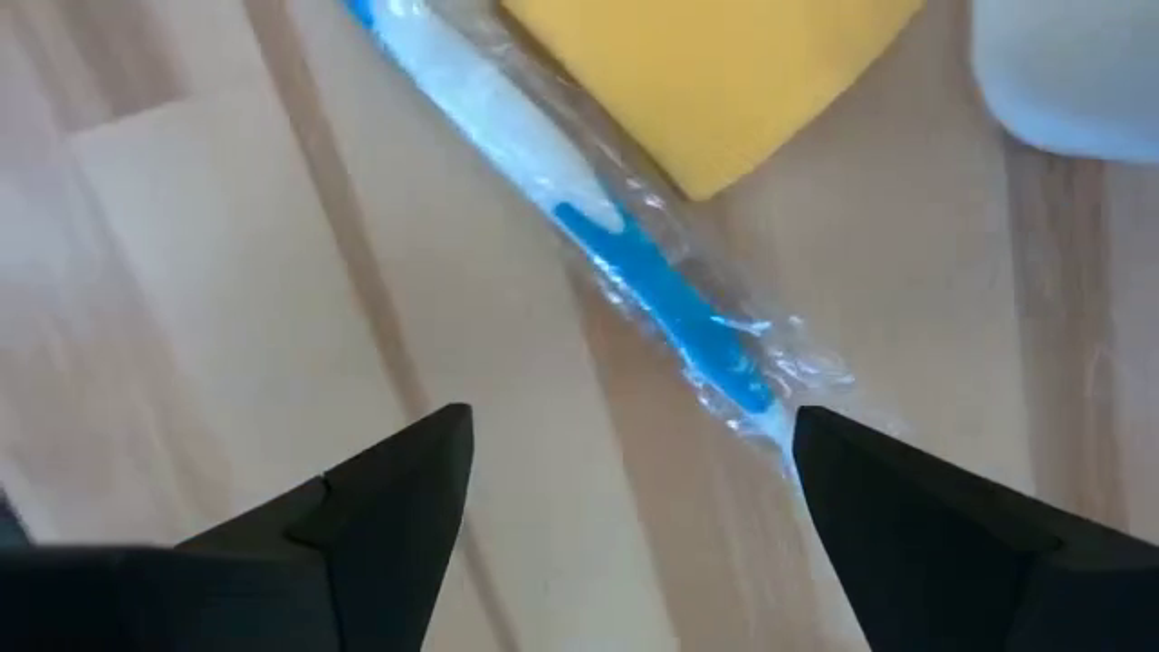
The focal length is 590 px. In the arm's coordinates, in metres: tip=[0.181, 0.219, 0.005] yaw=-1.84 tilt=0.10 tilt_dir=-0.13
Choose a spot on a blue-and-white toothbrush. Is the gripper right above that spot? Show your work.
Blue-and-white toothbrush: pixel (638, 274)
Spot straight below the gripper: (629, 393)
Error right in the picture ≈ 0.000 m
Error up in the picture ≈ 0.027 m
Picture right, in the arm's axes = (cos(yaw), sin(yaw)) = (cos(-1.84), sin(-1.84)) = (-0.266, -0.964)
Picture up, in the arm's axes = (-sin(yaw), cos(yaw)) = (0.964, -0.266)
Move = error right × picture right + error up × picture up = 0.000 × (-0.266, -0.964) + 0.027 × (0.964, -0.266) = (0.026, -0.007) m
New position = tip + move = (0.181, 0.219) + (0.026, -0.007) = (0.207, 0.212) m
Distance to move = √(0.026² + (-0.007)²) = 0.027 m
Lined up (within 0.02 m)? 0.027 ≥ 0.02, so no
